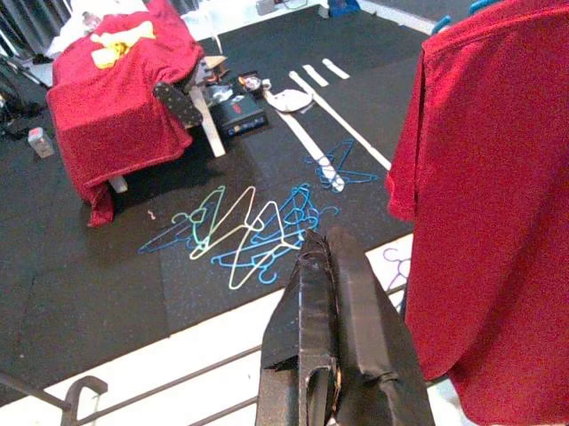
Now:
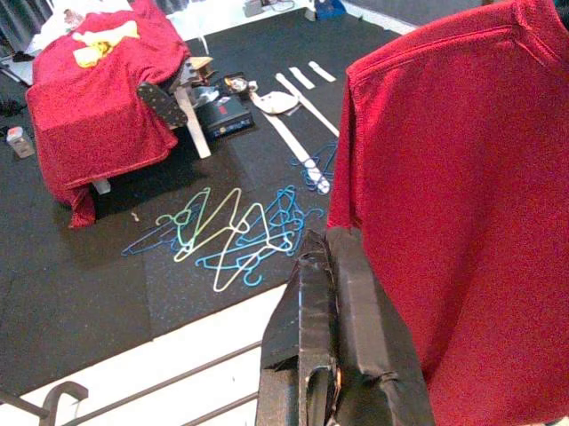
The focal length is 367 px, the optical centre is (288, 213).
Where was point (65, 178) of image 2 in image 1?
[85, 177]
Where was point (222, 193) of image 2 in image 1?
[237, 191]
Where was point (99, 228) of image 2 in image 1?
[116, 226]
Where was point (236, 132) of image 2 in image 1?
[250, 131]
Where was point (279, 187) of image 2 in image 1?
[294, 185]
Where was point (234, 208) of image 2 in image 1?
[248, 206]
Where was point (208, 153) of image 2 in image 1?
[222, 152]
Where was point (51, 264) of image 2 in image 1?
[70, 262]
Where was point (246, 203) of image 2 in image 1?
[261, 201]
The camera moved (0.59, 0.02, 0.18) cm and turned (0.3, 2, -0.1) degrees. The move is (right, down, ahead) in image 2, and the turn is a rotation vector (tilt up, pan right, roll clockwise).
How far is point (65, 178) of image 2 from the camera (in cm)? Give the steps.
In image 1: (85, 177)
Lens distortion: small
With the camera's turn undone = (85, 177) rotated by (-0.3, -2, 0.1) degrees = (68, 178)
Parallax in x = 68 − 65 = 3 px, too small to triangulate
Depth by eye ≈ 119.2 cm
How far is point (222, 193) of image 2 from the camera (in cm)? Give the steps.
In image 1: (237, 191)
Lens distortion: small
With the camera's turn undone = (237, 191) rotated by (-0.3, -2, 0.1) degrees = (224, 193)
Parallax in x = 224 − 222 = 2 px, too small to triangulate
Depth by eye ≈ 137.2 cm
